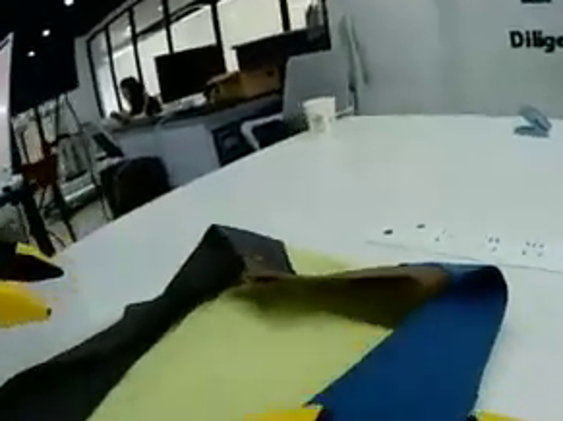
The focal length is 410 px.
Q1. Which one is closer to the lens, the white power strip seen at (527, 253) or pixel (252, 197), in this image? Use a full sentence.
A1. Between the white power strip seen at (527, 253) and pixel (252, 197), the one closer to the camera is the white power strip seen at (527, 253).

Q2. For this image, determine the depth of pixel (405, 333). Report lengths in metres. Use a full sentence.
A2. Relative to the camera, pixel (405, 333) sits at a depth of 0.223 meters.

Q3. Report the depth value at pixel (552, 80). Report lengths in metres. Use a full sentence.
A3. The camera is separated from pixel (552, 80) by 1.951 meters.

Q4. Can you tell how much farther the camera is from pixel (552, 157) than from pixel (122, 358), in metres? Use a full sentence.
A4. How much farther pixel (552, 157) is than pixel (122, 358) from the camera: 0.217 meters.

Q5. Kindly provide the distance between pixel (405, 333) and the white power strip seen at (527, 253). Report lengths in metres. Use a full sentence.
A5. The 3D distance between pixel (405, 333) and the white power strip seen at (527, 253) comes to 0.167 meters.

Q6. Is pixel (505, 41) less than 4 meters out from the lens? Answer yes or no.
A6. yes

